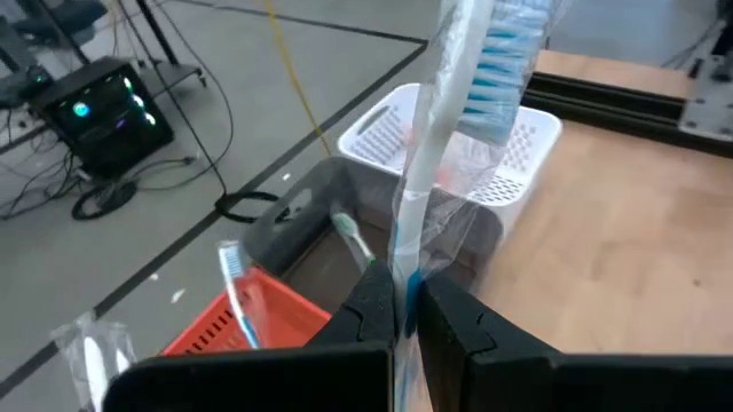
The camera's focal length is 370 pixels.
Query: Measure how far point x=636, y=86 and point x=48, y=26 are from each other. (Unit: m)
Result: 2.98 m
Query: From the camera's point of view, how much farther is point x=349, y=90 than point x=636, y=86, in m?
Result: 1.81 m
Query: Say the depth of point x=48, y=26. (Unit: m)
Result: 2.19 m
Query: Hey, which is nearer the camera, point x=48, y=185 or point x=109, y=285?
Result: point x=109, y=285
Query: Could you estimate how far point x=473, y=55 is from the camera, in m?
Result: 0.08 m
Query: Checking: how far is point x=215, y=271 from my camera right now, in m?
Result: 1.49 m
